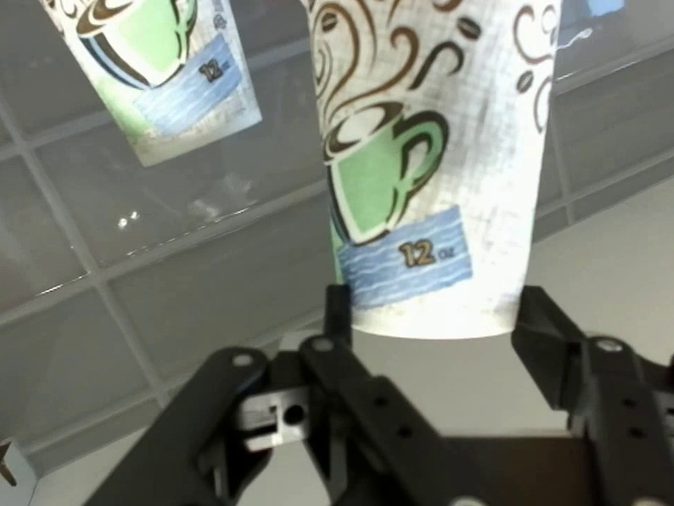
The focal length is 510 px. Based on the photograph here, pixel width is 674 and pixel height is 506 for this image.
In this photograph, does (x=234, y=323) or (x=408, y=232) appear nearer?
(x=408, y=232)

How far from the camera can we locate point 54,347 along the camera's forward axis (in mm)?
382

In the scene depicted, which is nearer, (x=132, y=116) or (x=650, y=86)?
(x=132, y=116)

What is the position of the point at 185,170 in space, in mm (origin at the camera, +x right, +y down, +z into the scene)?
(-111, -61, 378)

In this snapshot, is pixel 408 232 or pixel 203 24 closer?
pixel 408 232

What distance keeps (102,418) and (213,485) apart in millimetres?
366

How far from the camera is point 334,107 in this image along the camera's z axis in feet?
0.474

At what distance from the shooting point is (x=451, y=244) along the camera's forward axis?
13.8 centimetres

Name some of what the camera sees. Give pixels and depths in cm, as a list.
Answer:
- paper cup (431, 168): 13.5 cm

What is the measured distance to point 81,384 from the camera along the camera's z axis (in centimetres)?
39.5

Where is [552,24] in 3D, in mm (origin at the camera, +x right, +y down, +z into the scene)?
(55, -59, 133)

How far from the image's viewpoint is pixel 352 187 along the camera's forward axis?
14.6 cm

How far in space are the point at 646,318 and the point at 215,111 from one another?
35.5 cm

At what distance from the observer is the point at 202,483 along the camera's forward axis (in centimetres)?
8.5

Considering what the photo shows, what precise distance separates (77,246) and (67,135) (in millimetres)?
77

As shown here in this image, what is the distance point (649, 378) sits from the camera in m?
0.118

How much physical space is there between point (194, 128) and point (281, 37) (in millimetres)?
190

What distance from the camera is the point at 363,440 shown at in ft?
0.290
